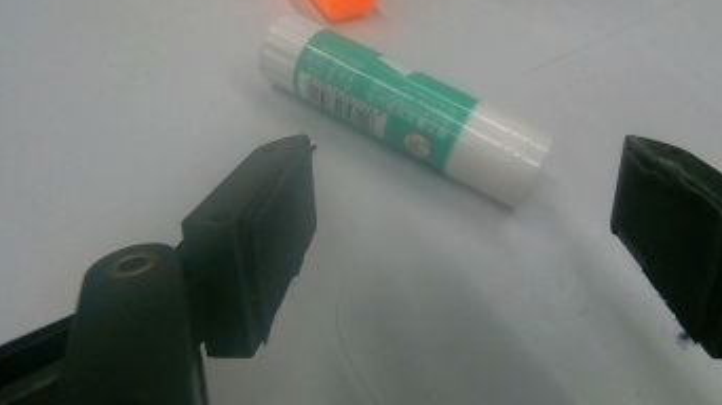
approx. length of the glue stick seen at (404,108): 0.096 metres
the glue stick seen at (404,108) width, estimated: 0.024 metres
